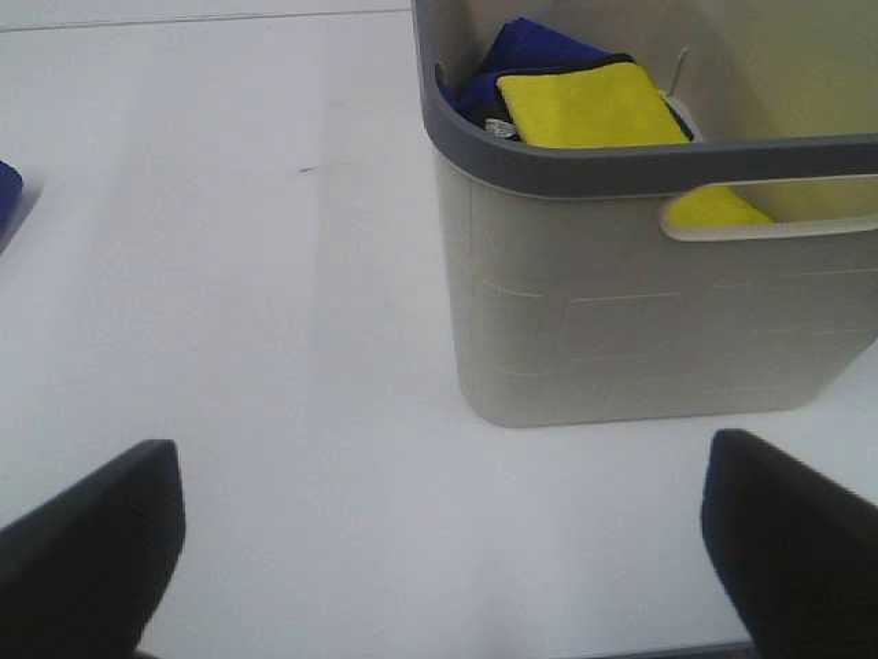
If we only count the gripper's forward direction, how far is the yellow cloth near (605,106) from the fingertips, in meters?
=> 0.393
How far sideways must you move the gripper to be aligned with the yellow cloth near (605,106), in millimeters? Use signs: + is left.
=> -124
